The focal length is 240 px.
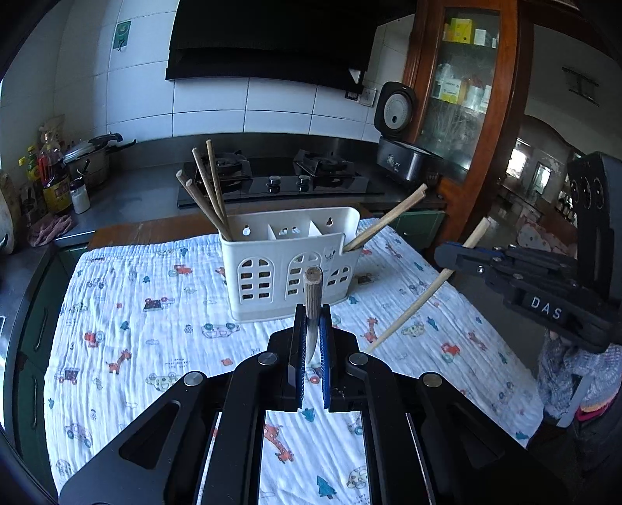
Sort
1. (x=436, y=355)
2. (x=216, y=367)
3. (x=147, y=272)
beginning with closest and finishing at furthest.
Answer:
(x=216, y=367)
(x=436, y=355)
(x=147, y=272)

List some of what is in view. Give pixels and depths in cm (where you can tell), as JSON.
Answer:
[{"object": "white printed cloth", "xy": [155, 318], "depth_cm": 29.9}, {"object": "dark wooden chopstick", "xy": [311, 291]}, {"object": "pot", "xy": [89, 159]}, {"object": "wooden cabinet", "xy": [466, 97], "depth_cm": 83.0}, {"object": "white utensil holder", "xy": [287, 264], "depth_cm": 29.1}, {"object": "gas hob", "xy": [280, 179]}]

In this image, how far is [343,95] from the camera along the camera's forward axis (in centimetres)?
103.7

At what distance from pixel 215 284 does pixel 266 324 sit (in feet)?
0.39

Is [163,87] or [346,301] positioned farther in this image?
[163,87]

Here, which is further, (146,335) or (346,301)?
(346,301)

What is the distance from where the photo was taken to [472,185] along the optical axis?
0.90m

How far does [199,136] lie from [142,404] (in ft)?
3.32

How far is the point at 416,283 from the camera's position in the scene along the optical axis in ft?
1.53

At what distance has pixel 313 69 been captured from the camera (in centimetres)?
85.1

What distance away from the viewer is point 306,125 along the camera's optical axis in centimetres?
107.5

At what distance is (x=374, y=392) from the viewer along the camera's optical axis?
6.0 centimetres

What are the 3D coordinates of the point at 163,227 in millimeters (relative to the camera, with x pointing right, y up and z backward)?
(-356, 55, -486)

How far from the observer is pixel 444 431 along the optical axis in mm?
42

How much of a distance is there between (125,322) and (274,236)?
0.901ft

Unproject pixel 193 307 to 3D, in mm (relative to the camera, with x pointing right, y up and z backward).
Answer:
(-186, -88, -332)

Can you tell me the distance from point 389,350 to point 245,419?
1.048 ft

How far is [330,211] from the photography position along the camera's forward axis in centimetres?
34.8
